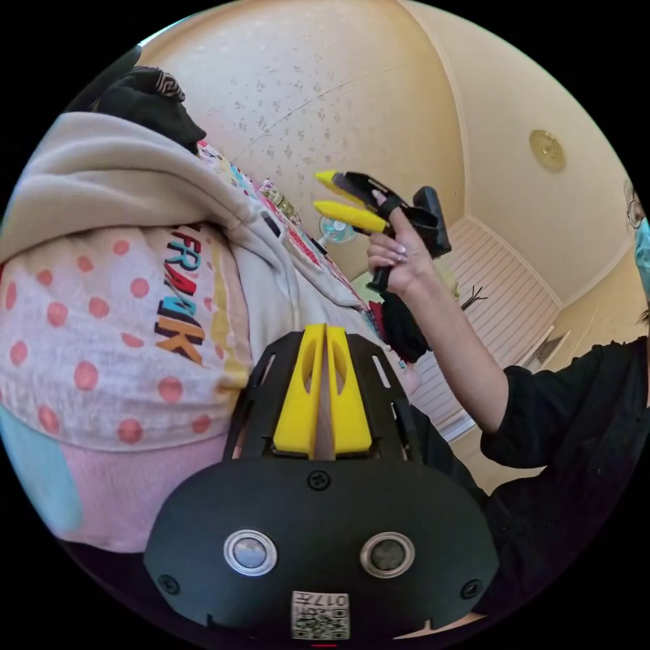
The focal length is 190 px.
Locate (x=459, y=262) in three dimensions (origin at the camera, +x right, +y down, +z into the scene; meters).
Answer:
(1.963, -1.038, 2.383)

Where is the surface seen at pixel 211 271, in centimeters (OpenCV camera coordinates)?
(-8.0, -4.0, 11.1)

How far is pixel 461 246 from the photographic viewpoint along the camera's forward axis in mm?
2408

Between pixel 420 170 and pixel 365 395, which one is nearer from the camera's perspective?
pixel 365 395

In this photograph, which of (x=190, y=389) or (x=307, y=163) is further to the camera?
(x=307, y=163)

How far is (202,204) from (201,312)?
91 millimetres

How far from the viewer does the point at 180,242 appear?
9.9cm

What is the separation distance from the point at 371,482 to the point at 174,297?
0.368 ft

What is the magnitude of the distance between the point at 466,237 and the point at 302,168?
2.707m

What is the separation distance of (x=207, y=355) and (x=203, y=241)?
0.333ft

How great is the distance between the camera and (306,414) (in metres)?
0.071

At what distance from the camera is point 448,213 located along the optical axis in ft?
7.287

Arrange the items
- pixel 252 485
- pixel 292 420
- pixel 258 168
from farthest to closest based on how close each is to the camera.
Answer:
pixel 258 168, pixel 292 420, pixel 252 485

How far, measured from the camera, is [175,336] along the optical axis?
6.5 cm

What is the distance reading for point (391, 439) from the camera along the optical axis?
6.2cm

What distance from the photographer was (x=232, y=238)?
0.142m

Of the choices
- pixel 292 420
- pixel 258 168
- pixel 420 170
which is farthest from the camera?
pixel 420 170

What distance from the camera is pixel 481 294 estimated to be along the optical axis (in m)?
2.154

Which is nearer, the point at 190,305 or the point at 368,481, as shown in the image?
the point at 368,481

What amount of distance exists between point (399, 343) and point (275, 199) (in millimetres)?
1293

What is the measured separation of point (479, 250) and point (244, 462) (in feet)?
11.388

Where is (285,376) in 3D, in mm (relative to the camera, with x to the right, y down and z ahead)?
(-20, 21, 86)

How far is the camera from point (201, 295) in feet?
0.306
